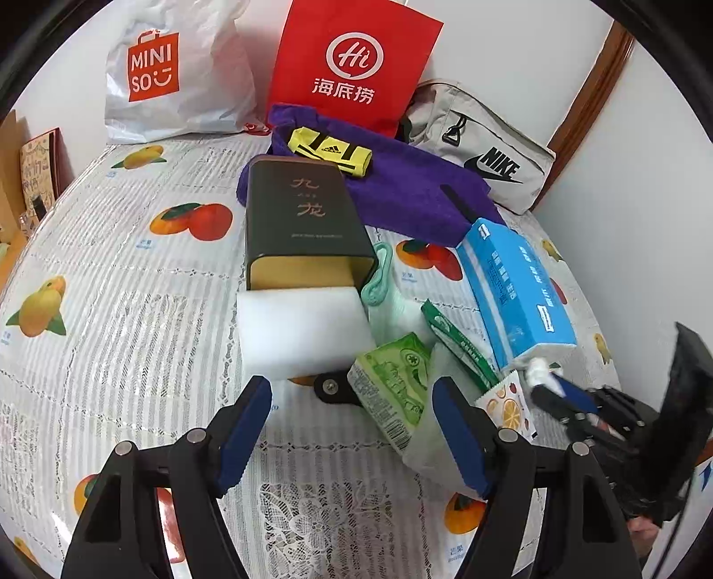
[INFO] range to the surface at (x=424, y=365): 160mm
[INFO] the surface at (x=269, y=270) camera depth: 149mm
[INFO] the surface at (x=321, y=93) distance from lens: 326mm
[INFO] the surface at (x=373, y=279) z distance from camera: 167mm
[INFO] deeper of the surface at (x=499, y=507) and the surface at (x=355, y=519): the surface at (x=355, y=519)
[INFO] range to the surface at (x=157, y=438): 117mm
